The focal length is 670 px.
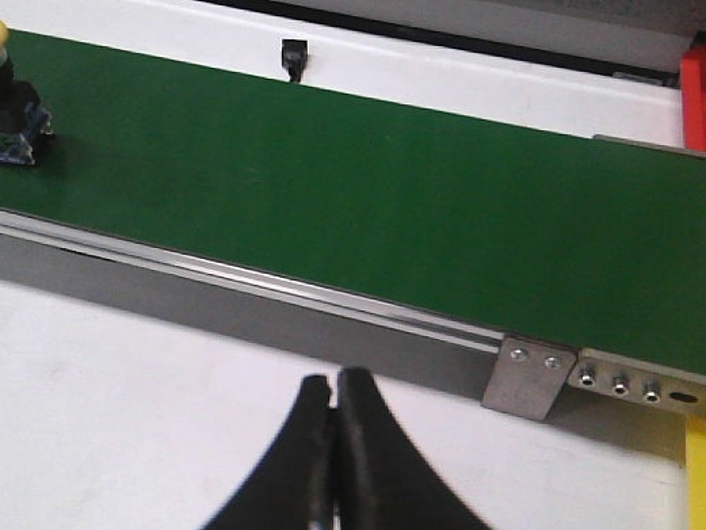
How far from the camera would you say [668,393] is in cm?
30.9

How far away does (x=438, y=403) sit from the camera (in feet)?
1.205

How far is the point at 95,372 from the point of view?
37.1 cm

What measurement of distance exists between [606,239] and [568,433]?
0.338ft

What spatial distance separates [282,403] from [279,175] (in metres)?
0.125

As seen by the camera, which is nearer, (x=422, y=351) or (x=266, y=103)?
(x=422, y=351)

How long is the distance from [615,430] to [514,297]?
9.8cm

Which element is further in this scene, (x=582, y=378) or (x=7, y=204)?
(x=7, y=204)

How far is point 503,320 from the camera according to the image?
318mm

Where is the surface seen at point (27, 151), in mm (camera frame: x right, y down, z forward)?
(-176, -62, 357)

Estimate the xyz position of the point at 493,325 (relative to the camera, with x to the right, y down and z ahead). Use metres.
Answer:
(0.066, 0.028, 0.316)

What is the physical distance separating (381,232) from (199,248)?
0.094 metres

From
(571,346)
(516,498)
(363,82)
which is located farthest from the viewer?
(363,82)

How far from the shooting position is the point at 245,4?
1.970ft

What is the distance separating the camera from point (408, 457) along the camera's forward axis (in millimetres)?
85

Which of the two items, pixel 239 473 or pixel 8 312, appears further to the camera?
pixel 8 312

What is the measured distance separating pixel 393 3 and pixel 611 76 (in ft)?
0.623

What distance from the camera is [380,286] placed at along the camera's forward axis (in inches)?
12.88

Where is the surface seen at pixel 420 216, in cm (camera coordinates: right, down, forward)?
(3.6, -2.6, 35.6)

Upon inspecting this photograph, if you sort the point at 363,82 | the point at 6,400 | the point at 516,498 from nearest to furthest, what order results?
the point at 516,498 → the point at 6,400 → the point at 363,82

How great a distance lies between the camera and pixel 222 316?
0.374 m

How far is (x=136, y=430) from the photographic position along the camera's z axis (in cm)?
35.2

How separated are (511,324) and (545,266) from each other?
42mm
